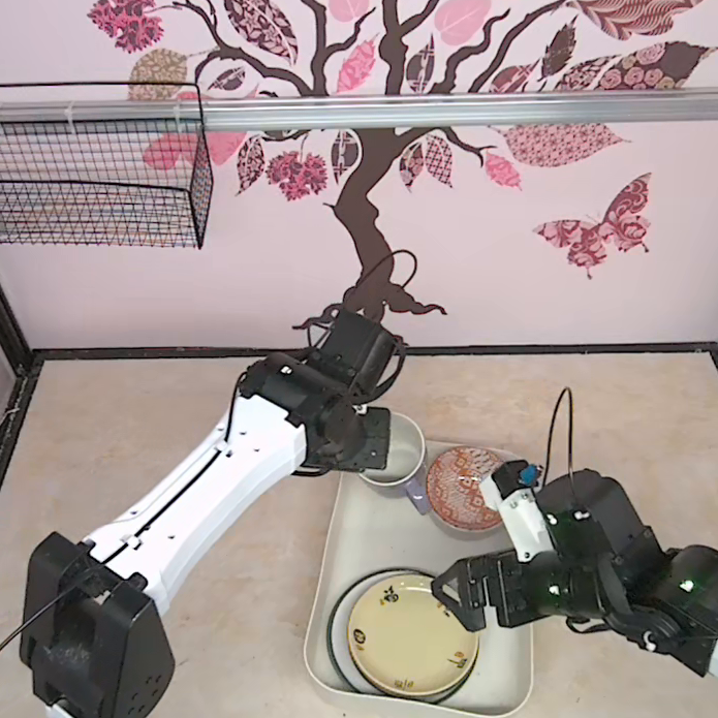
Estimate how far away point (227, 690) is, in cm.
89.2
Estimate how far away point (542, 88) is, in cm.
94.6
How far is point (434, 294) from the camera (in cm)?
123.4
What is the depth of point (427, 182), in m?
1.05
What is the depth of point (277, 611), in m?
0.95
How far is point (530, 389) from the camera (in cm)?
119.0
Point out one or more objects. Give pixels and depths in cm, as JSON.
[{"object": "white plate green emblem", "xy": [341, 612], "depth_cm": 91.7}]
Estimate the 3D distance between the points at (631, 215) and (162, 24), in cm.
69.6
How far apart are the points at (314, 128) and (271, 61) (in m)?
0.10
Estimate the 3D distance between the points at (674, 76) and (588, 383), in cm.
45.0
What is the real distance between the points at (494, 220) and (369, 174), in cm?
20.1
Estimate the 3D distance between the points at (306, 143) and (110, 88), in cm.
25.3
